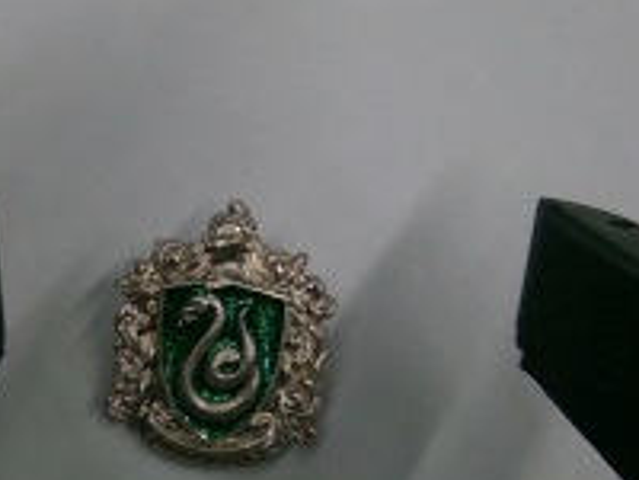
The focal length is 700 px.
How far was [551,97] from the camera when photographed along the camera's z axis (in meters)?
0.152

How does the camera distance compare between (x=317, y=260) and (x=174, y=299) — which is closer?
(x=174, y=299)

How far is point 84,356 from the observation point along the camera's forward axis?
0.115m

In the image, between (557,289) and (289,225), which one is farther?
(289,225)

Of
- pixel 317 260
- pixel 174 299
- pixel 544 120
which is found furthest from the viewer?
pixel 544 120

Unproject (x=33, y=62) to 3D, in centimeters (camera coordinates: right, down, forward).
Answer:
(-5.6, -3.5, 12.8)

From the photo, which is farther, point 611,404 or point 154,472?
point 154,472

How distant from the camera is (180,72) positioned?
13.5cm

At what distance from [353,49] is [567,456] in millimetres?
85

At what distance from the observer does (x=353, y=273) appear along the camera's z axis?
0.429 ft

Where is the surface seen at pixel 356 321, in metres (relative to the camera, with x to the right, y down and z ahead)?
(0.006, 0.014, 0.128)

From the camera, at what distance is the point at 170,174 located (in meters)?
0.128

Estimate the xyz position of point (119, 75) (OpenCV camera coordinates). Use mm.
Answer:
(-40, -33, 132)

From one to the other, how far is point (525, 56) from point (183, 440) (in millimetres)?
106

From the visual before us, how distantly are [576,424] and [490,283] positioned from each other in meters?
0.045

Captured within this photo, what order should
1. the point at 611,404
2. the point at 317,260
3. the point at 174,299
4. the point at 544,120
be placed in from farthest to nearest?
the point at 544,120, the point at 317,260, the point at 174,299, the point at 611,404

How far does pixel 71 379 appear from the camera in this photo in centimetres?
11.4

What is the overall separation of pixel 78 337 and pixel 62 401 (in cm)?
1.1

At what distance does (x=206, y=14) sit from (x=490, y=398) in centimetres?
9.2

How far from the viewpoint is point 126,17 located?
0.446 feet

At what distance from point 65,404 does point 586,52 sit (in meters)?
0.128

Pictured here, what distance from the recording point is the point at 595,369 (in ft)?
0.291

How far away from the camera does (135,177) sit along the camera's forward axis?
127mm
